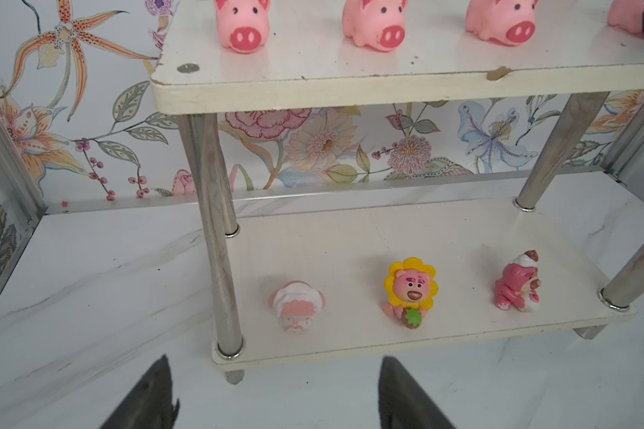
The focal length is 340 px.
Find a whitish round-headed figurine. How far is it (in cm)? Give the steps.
Position in the image: (296, 301)
Opposite edges: (278, 318), (319, 291)
Apparent size = sqrt((319 - 278)**2 + (318 - 291)**2) = 49 px
True size ~ 4.9 cm
Depth = focal length * true size / apparent size = 340 * 4.9 / 49 = 34.0 cm
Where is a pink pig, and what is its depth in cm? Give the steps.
Position in the image: (243, 10)
Opposite edges: (216, 19), (268, 21)
Apparent size = sqrt((268 - 216)**2 + (21 - 19)**2) = 52 px
True size ~ 3.0 cm
Depth = focal length * true size / apparent size = 340 * 3.0 / 52 = 19.6 cm
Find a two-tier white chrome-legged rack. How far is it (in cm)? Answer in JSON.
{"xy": [336, 249], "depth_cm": 45.6}
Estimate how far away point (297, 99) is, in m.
0.178
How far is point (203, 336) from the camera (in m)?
0.434
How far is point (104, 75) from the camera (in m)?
0.516
